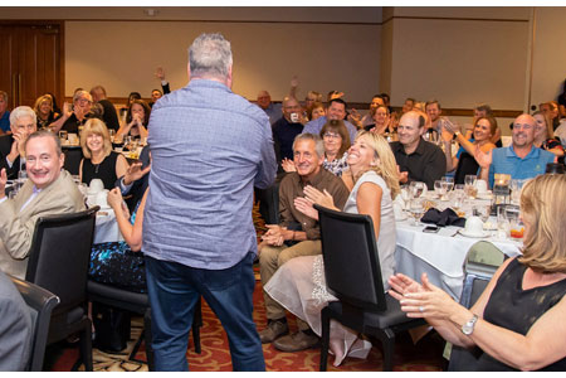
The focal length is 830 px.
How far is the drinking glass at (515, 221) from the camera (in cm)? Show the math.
Endpoints: (511, 206), (517, 240)
Real span ~ 16.1 cm
Apparent span = sqrt((517 - 511)**2 + (240 - 206)**2) = 35 px
Distance = focal length * real span / apparent span = 830 * 16.1 / 35 = 381.8 cm
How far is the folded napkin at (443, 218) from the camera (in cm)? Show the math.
Endpoints: (420, 219), (466, 219)
Real span ~ 22.8 cm
Apparent span = 466 - 420 = 46 px
Distance = focal length * real span / apparent span = 830 * 22.8 / 46 = 411.4 cm
